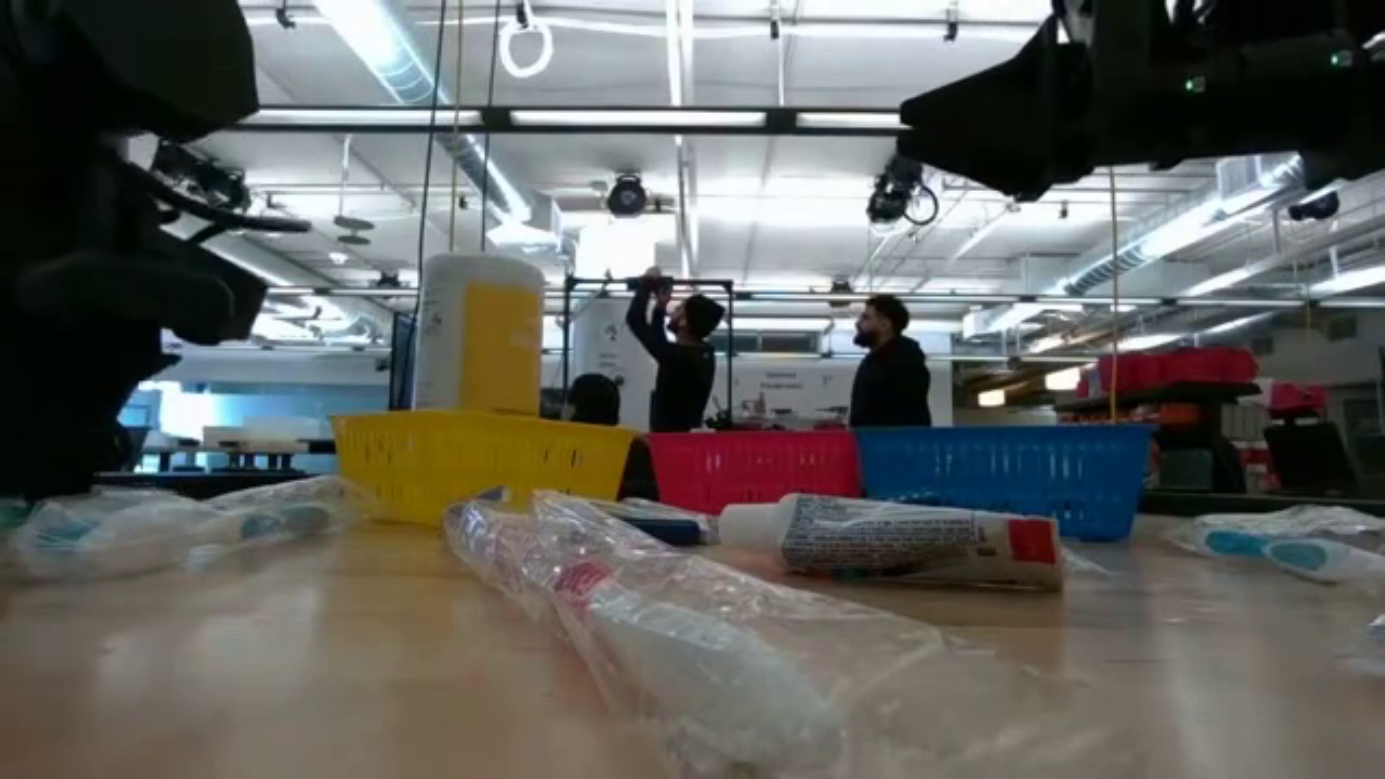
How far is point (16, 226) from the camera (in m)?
0.274
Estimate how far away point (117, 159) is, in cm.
30.8
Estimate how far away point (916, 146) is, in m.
0.427
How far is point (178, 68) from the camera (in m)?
0.257
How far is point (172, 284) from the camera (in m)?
0.258
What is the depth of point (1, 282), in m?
0.242
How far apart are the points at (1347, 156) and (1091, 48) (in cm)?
14.9
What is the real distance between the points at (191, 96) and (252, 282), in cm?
11.2
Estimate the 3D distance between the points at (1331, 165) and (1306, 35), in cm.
6.3
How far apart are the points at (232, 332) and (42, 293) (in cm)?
5.8
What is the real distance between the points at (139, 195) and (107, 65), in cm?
8.2
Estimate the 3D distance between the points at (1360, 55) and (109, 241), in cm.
56.4
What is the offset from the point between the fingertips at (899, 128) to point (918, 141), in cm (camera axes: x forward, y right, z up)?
2.3, 1.9, 0.1
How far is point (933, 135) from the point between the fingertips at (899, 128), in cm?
3.5
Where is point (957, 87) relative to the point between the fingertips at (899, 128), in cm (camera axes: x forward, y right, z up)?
-4.5, 1.7, 0.4
